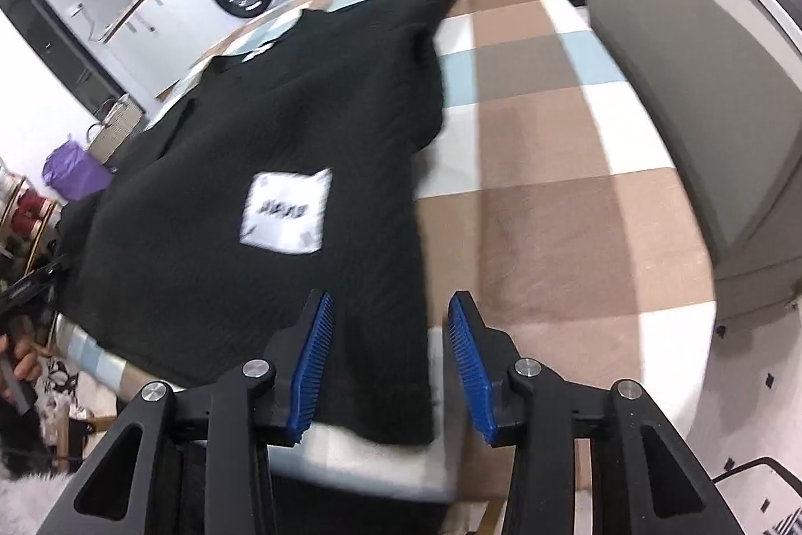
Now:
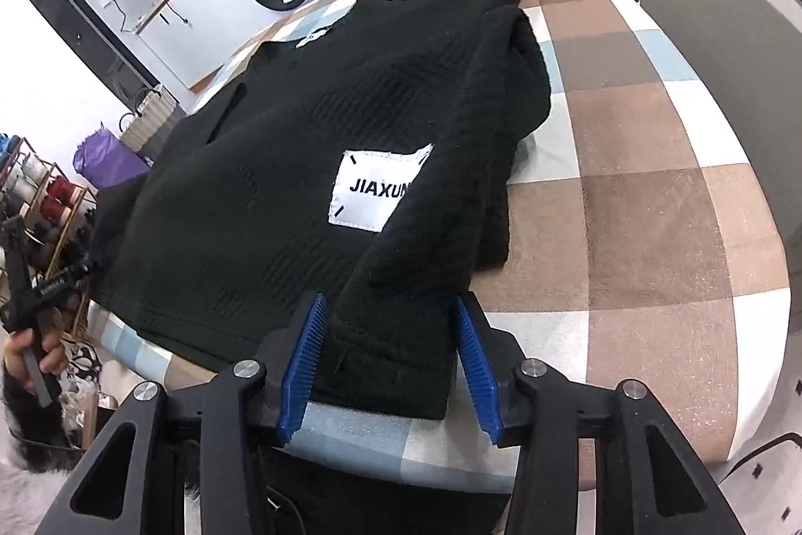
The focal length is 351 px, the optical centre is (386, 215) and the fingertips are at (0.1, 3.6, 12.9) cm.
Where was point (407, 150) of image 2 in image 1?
[311, 171]
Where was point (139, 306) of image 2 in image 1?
[97, 317]
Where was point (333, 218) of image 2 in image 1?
[244, 238]
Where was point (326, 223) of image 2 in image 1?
[239, 243]
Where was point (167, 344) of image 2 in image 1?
[124, 355]
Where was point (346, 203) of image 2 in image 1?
[256, 223]
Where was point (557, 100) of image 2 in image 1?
[464, 111]
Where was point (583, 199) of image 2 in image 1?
[478, 214]
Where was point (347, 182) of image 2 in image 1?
[257, 203]
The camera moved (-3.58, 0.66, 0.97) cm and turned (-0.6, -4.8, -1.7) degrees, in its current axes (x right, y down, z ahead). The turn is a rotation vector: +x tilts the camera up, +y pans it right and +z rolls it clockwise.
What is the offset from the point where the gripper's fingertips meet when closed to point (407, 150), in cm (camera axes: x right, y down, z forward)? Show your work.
Match in image 1: (311, 171)
Lens distortion: small
With the camera's turn undone = (311, 171) rotated by (0.6, 4.8, 1.7) degrees = (343, 166)
Disparity in x = 343 − 407 = -64 px
Pixels from centre = 343 − 386 = -43 px
Depth = (focal length × move right − pixels from centre × move ahead) ÷ disparity = (351 × (-3.58) − (-43) × 0.97) ÷ (-64) = (-1256.58 − (-41.71)) ÷ (-64) = -1214.87 ÷ (-64) = 19.0 cm
Right of the camera = (x − centre x) × depth ÷ focal length = (407 − 386) × 19.0 ÷ 351 = 1.1 cm
Down from the camera = (y − centre y) × depth ÷ focal length = (150 − 215) × 19.0 ÷ 351 = -3.5 cm
From the fingertips = (right, down, depth) − fingertips = (1.1, -3.5, 19.0) − (0.1, 3.6, 12.9) = (1.0, -7.1, 6.1) cm
Between the fingers? no
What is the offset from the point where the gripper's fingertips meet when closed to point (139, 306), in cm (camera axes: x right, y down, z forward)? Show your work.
Match in image 1: (97, 317)
Lens distortion: too large to triangulate
Depth by eye ≈ 25.3 cm
Right of the camera ≈ -22.6 cm
Down from the camera ≈ 8.3 cm
From the fingertips = (right, down, depth) − fingertips = (-22.6, 8.3, 25.3) − (0.1, 3.6, 12.9) = (-22.7, 4.7, 12.4) cm
Between the fingers? no
